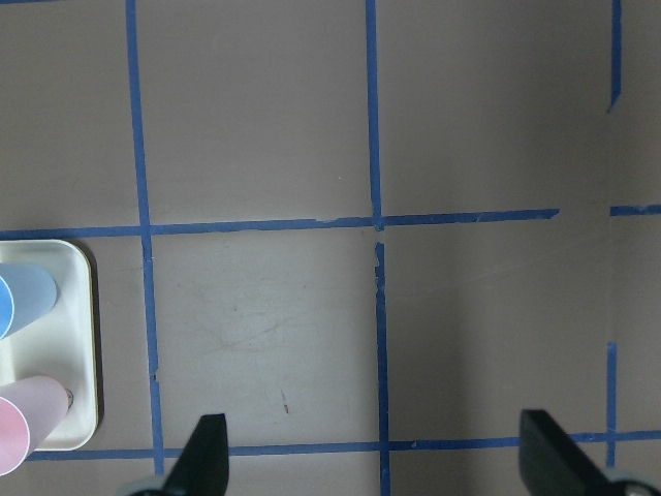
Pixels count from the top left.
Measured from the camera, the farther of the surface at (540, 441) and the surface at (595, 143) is the surface at (595, 143).
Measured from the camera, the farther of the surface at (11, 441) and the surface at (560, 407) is the surface at (560, 407).
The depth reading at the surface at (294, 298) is 0.497 m.
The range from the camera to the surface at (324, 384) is 0.503 m.
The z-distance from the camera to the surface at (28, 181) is 0.489 m.
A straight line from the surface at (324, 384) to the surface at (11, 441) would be 0.292 m long.
